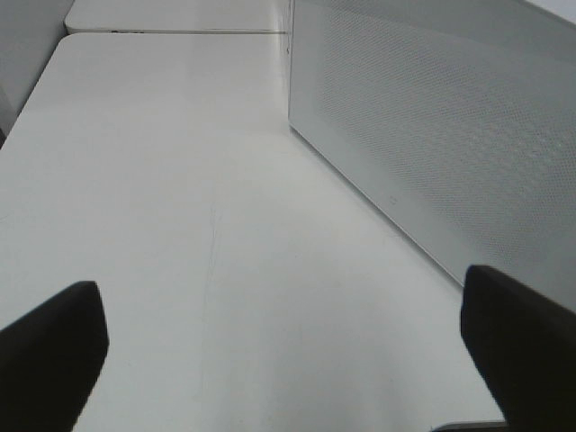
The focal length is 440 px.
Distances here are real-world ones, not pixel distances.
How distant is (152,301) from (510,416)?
13.39 inches

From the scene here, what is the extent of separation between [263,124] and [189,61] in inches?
6.92

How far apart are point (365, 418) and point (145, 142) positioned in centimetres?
37.6

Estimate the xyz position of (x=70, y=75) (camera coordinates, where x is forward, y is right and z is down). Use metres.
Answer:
(0.617, -0.297, -0.167)

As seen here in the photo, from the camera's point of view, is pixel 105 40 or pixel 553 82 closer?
pixel 553 82

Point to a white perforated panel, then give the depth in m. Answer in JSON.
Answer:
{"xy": [431, 135], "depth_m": 0.351}

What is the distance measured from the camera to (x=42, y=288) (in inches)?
15.81

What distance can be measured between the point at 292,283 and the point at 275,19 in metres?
0.481

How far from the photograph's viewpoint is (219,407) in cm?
33.7

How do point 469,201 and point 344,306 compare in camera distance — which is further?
point 344,306

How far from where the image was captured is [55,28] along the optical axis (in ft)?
2.200

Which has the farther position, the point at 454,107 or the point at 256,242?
the point at 256,242

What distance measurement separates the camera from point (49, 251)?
1.403 feet

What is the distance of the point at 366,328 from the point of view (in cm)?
37.8

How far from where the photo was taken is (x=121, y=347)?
14.43 inches

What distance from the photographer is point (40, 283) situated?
0.405 meters

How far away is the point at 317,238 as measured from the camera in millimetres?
438

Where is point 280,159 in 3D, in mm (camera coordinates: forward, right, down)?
(510, -7, -42)
